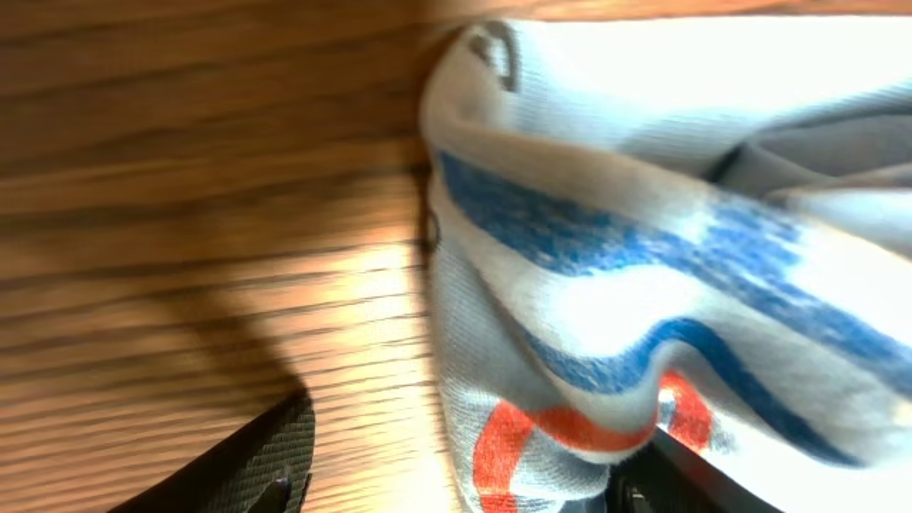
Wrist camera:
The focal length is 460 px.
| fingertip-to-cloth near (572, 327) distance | 3.9 cm. |
